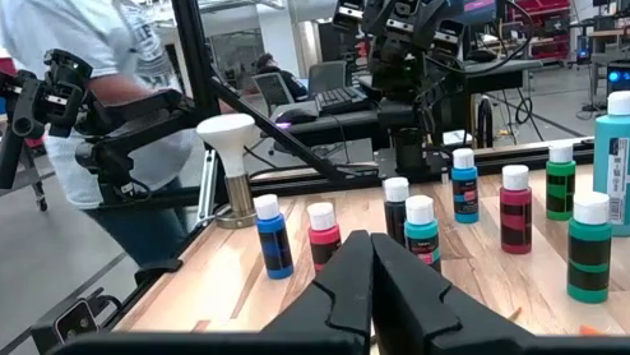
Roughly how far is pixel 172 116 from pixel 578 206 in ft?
2.262

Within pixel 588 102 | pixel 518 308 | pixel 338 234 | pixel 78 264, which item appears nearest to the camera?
pixel 518 308

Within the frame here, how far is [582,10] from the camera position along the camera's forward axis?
504.0 cm

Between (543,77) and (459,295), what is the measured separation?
267.50 inches

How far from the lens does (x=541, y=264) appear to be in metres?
0.444

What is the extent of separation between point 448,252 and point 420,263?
45.1 cm

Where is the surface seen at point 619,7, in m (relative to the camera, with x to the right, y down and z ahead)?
(3.688, -2.062, 4.838)

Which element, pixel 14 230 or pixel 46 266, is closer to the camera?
pixel 46 266

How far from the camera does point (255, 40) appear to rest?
5038 millimetres

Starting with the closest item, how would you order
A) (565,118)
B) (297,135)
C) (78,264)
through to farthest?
(297,135)
(78,264)
(565,118)

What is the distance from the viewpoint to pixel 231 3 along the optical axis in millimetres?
4906

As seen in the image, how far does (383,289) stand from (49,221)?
445.4cm

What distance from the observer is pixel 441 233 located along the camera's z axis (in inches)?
21.85

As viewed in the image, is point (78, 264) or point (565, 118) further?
point (565, 118)

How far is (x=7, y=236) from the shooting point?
3598 mm

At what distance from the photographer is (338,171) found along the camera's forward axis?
0.780 metres

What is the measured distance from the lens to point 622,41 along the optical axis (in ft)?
15.870

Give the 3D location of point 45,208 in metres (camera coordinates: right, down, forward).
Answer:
(-2.661, 0.310, 4.201)

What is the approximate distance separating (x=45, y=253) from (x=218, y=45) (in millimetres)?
2998

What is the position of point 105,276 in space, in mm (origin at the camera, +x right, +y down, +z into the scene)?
(-1304, 618, 2638)

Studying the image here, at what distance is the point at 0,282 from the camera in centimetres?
274.9

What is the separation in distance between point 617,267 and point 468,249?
0.153 metres

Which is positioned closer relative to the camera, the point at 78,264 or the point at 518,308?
the point at 518,308
